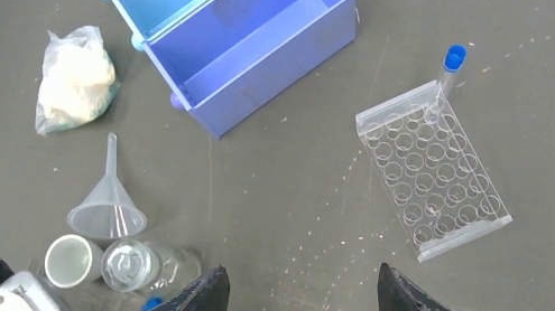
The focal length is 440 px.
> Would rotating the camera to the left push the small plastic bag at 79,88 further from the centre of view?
no
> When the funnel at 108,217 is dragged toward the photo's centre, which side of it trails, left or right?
left
